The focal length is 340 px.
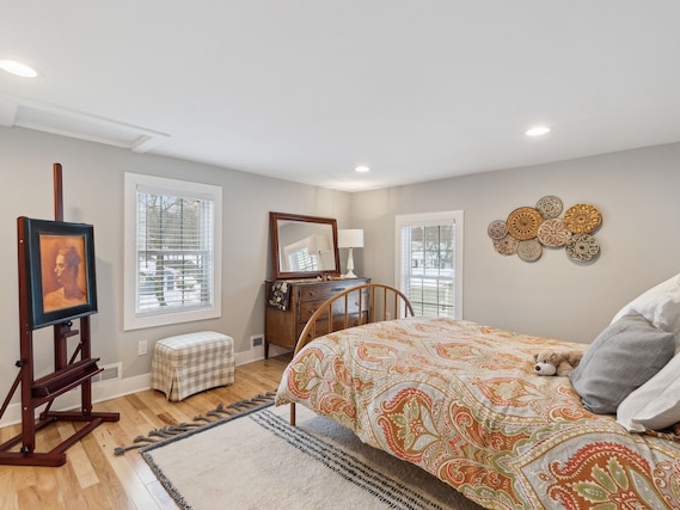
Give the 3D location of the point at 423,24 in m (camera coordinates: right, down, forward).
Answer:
(0.35, -0.97, 1.45)

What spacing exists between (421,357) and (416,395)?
1.15 feet

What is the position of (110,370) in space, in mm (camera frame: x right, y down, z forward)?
(-2084, 1050, 3026)

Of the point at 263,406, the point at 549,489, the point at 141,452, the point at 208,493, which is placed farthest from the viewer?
the point at 263,406

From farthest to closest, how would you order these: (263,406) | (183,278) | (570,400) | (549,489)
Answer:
(183,278) → (263,406) → (570,400) → (549,489)

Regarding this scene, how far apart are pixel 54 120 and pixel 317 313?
96.1 inches

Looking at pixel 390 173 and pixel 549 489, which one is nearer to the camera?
pixel 549 489

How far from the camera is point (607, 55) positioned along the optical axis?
167 cm

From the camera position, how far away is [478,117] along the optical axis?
95.8 inches

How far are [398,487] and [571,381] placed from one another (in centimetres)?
109

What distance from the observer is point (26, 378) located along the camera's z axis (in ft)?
6.45

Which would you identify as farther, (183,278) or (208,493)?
(183,278)

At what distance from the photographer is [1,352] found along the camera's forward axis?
2.49 metres

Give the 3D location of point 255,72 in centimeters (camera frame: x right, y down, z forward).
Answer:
(-46, -98, 182)

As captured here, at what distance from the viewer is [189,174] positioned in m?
3.52

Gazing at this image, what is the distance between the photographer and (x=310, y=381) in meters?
2.24

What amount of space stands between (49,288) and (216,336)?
59.0 inches

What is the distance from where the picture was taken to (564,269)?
11.5 feet

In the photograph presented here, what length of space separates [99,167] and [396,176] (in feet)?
10.2

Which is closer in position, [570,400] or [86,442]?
[570,400]

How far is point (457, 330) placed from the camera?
9.25 feet

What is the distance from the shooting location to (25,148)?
2.57 meters

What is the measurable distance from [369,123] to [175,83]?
4.33ft
